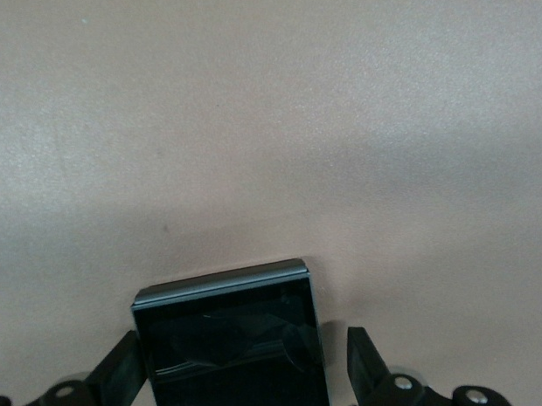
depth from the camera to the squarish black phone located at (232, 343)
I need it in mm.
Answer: 135
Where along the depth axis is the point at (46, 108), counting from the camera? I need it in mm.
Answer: 134
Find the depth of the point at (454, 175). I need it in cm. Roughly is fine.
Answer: 15
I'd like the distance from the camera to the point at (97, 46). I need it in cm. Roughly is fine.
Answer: 13
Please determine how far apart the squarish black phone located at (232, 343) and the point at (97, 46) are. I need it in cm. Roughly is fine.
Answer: 13
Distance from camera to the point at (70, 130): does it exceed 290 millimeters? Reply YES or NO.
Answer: NO
